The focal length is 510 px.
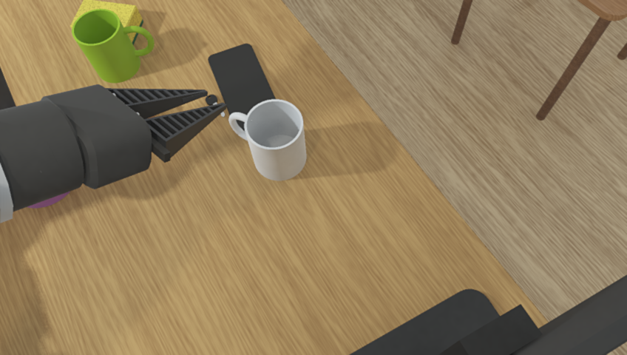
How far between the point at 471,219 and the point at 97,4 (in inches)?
42.54

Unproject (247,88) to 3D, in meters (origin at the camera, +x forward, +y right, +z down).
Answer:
(0.808, -0.104, -0.141)

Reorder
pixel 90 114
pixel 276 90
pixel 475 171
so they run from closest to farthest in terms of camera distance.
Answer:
pixel 90 114, pixel 276 90, pixel 475 171

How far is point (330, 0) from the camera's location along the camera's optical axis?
183.0 centimetres

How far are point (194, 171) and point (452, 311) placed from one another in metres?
0.408

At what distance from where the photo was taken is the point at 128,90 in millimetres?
448

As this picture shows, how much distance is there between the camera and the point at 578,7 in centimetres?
177.7

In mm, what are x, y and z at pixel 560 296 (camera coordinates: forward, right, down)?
(1345, 648, 312)

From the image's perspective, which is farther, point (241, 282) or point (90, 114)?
point (241, 282)

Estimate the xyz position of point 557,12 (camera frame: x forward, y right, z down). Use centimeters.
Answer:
(176.9, 84.2, -56.8)

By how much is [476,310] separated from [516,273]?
813 mm

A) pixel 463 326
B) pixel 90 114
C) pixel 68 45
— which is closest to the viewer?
pixel 90 114

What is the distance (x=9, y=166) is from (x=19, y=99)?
1.906ft

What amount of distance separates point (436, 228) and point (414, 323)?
0.446 ft

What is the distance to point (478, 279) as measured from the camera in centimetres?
67.0

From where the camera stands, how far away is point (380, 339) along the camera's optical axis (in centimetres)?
63.2

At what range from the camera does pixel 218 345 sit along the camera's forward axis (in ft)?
2.117

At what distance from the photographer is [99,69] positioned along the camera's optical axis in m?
0.802

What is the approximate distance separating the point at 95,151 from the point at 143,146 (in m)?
0.039

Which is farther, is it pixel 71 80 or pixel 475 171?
pixel 475 171

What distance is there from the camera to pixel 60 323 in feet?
2.179

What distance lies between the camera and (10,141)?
0.331 metres

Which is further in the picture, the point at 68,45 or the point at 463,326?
the point at 68,45
